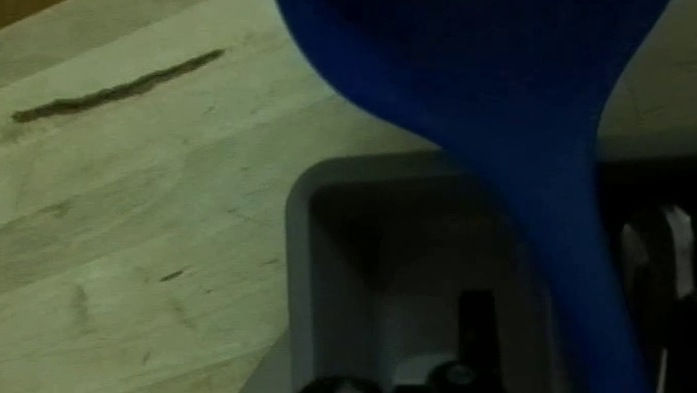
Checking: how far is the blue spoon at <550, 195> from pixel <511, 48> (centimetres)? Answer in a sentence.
A straight line from the blue spoon at <550, 195> to pixel <511, 48> would be 3.3 cm long.
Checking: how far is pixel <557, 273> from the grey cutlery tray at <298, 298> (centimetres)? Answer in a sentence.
A straight line from pixel <557, 273> to the grey cutlery tray at <298, 298> would be 6.9 cm long.
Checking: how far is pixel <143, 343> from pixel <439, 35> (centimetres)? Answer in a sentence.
A straight line from pixel <143, 343> to pixel <439, 35> would be 15.6 cm long.
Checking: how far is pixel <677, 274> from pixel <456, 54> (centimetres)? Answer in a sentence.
A straight line from pixel <677, 274> to pixel <456, 54> would be 7.8 cm long.
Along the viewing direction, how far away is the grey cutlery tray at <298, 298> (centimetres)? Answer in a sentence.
Relative to the camera, the grey cutlery tray at <298, 298> sits at a depth of 19.4 cm.
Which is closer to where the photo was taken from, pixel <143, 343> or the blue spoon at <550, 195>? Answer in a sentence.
Of pixel <143, 343> and the blue spoon at <550, 195>, the one in front from the camera's view is the blue spoon at <550, 195>.
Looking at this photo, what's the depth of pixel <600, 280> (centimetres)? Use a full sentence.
The distance between the camera and pixel <600, 280> comes out to 15.6 cm.
